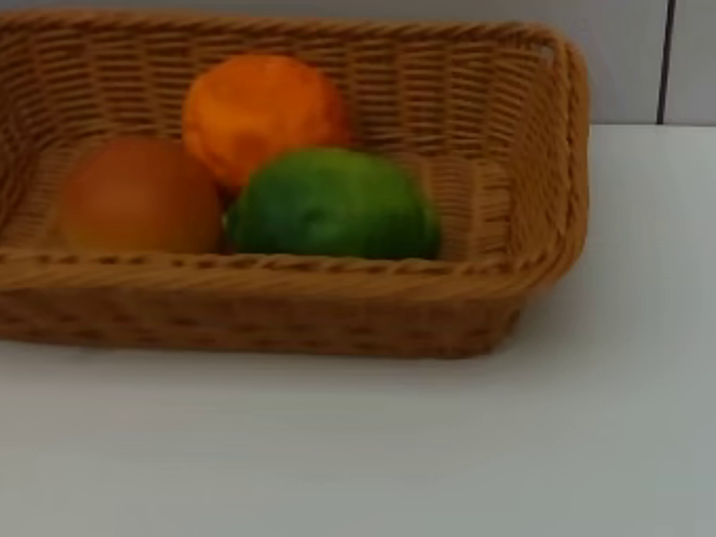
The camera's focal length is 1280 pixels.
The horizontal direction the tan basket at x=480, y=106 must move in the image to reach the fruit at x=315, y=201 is left.
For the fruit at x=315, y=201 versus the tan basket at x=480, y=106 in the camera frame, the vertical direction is down.
